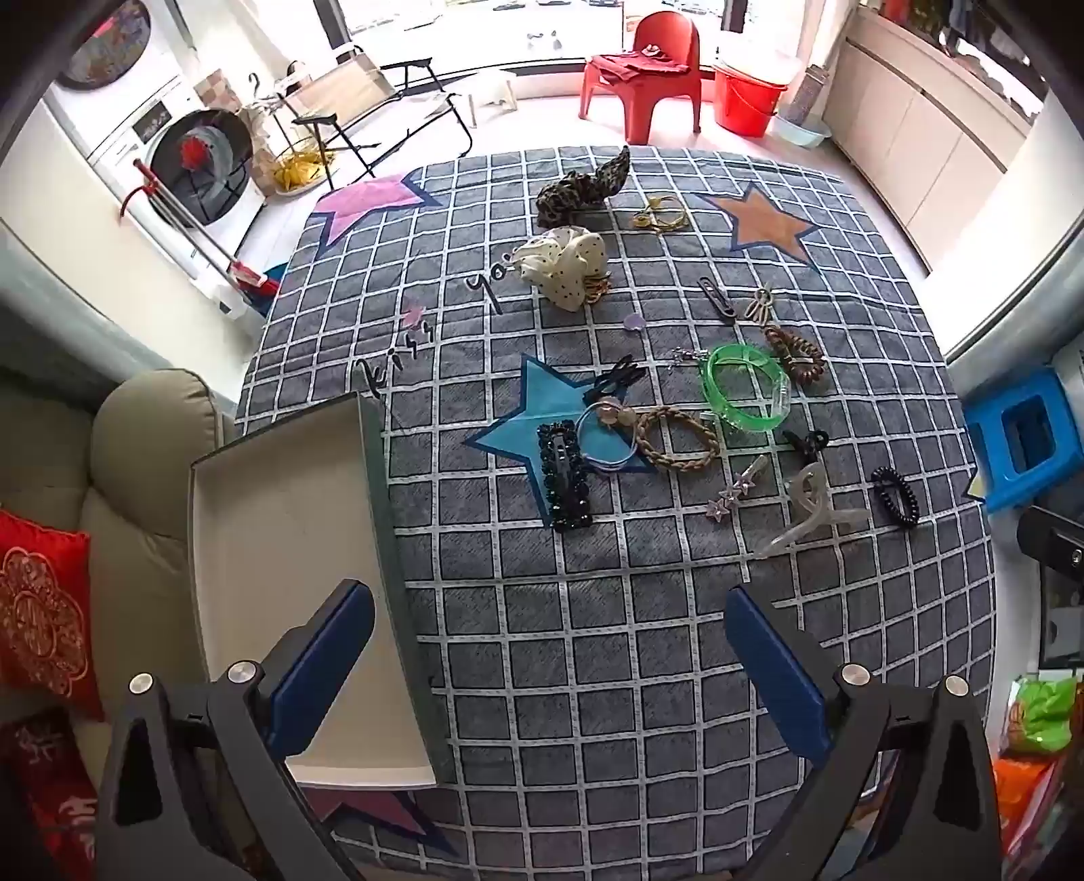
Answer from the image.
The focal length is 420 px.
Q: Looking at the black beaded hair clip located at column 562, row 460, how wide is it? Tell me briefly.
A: Looks like 1.2 inches.
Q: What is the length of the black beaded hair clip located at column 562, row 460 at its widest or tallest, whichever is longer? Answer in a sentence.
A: It's about 3.1 inches long.
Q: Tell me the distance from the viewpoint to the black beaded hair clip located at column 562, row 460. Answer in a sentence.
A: That's 11.7 inches.
